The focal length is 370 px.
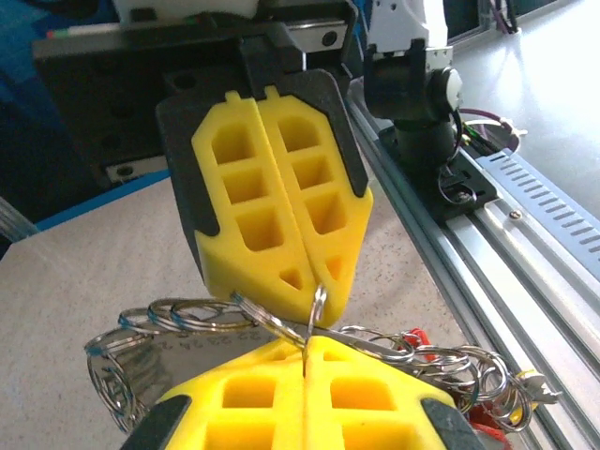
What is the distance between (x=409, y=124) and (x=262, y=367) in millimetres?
367

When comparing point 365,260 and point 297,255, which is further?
point 365,260

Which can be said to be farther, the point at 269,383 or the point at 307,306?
the point at 307,306

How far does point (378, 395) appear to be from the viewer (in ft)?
0.229

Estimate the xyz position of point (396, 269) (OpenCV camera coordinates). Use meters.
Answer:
(0.095, 0.044, 0.360)

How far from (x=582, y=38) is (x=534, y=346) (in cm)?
50.0

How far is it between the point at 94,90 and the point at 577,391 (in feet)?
1.039

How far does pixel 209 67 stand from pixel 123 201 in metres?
0.658

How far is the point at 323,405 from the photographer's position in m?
0.061

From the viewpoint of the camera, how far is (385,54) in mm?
354

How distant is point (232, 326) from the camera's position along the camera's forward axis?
11.2cm

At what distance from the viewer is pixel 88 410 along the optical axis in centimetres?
37.2

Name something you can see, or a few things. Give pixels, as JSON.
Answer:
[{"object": "small metal ring", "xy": [318, 309]}]

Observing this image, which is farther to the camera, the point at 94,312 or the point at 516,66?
the point at 516,66

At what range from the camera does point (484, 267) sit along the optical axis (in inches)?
12.88

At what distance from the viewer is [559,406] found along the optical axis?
9.42 inches

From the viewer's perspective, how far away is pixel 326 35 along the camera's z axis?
133mm

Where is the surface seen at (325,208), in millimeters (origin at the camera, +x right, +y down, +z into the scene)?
(7, -5, 105)
